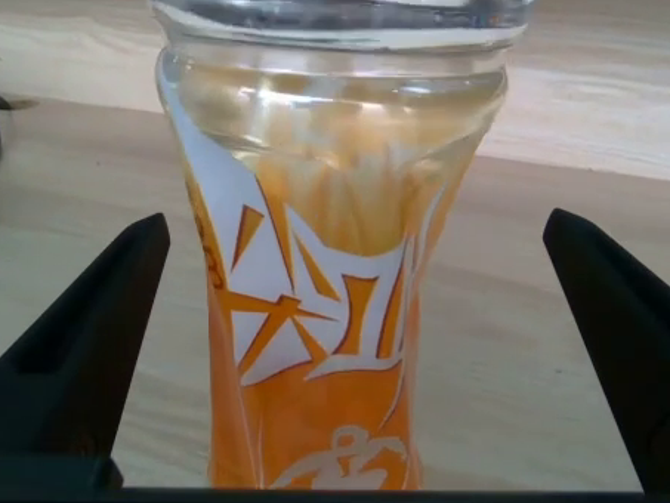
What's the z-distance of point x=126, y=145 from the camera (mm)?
473 millimeters
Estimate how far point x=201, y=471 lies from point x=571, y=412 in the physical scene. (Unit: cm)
15.6 centimeters
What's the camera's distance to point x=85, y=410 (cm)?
7.5 centimeters
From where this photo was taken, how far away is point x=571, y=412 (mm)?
212 millimeters
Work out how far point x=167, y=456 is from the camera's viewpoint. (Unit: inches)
7.4 inches
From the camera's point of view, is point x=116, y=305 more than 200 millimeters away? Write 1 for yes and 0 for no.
0
